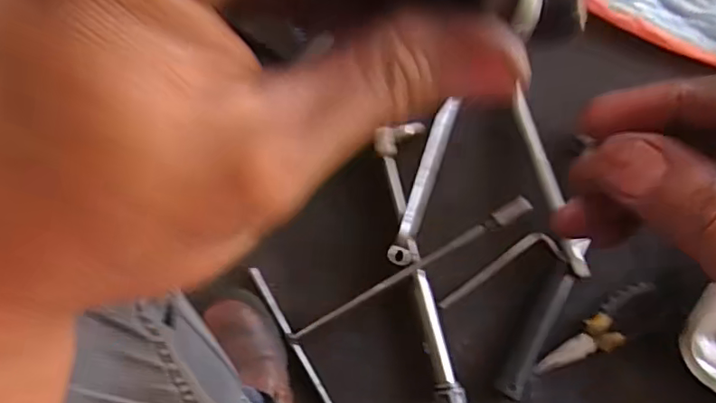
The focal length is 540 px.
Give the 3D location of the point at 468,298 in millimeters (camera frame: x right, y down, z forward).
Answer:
(125, 111, 634)

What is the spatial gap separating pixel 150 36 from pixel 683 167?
0.478 feet

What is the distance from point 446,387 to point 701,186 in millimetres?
492

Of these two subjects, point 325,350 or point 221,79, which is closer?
point 221,79

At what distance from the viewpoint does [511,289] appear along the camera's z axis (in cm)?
63.5

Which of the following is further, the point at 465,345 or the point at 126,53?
the point at 465,345

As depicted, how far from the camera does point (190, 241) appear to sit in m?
0.106

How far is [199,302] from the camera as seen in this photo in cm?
62.4

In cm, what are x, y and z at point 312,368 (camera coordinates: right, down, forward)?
(-5.4, 19.5, 62.4)

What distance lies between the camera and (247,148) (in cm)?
9.7

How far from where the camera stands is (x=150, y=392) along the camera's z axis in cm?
25.5

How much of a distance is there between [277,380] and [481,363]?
233mm

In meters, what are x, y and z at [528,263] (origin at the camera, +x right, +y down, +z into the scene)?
(0.190, 0.071, 0.634)

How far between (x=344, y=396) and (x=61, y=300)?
0.558 m

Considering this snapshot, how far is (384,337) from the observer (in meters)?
0.623

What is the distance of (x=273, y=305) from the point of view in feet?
2.097

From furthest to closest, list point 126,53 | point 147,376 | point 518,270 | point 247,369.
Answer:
1. point 518,270
2. point 247,369
3. point 147,376
4. point 126,53

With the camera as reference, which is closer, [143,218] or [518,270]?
[143,218]

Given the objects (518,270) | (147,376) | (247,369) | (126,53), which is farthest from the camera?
(518,270)

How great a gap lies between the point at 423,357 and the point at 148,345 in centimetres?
41.2

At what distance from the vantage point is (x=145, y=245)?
3.96 inches

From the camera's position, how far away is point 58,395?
0.513 ft

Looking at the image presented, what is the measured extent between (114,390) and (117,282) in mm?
165
